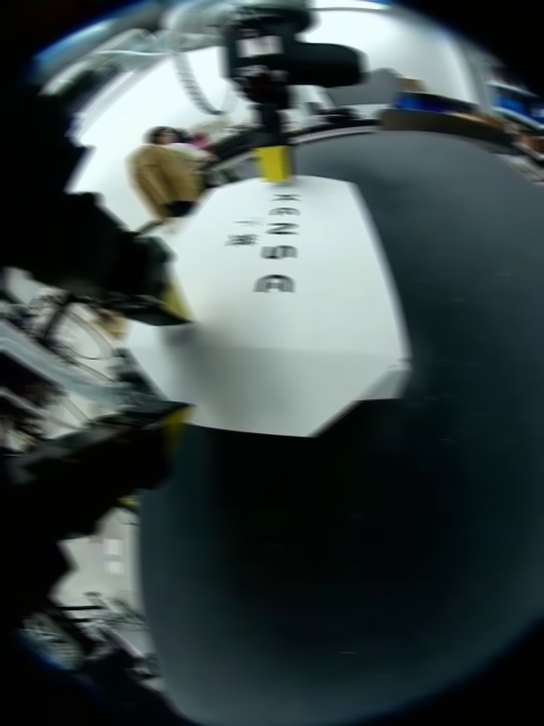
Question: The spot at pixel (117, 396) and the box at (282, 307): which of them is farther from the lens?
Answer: the spot at pixel (117, 396)

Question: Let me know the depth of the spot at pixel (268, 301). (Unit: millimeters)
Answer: roughly 110 mm

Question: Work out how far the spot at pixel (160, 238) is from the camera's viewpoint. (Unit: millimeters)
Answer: roughly 2563 mm

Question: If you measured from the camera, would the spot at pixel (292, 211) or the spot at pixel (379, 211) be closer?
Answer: the spot at pixel (292, 211)

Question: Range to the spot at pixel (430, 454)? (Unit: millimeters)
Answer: roughly 98 mm

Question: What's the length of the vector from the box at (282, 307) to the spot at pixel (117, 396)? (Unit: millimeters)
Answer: roughly 1026 mm

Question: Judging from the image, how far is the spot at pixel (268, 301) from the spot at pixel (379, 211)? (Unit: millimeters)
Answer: roughly 196 mm

